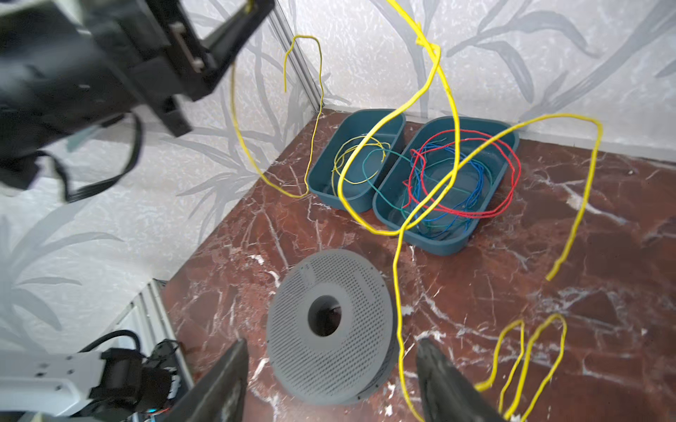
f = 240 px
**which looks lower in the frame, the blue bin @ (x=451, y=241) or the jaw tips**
The jaw tips.

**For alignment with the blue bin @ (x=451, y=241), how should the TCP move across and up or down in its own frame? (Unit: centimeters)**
Right 17.4 centimeters, down 9.5 centimeters.

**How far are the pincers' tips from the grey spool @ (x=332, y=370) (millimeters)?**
255 millimeters.

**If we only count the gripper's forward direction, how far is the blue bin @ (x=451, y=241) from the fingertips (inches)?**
8.5 inches.

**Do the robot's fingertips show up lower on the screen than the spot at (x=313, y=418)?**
No.

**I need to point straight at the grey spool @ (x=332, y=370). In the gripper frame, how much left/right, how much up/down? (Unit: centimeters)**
Right 0.6 centimeters, down 22.1 centimeters.

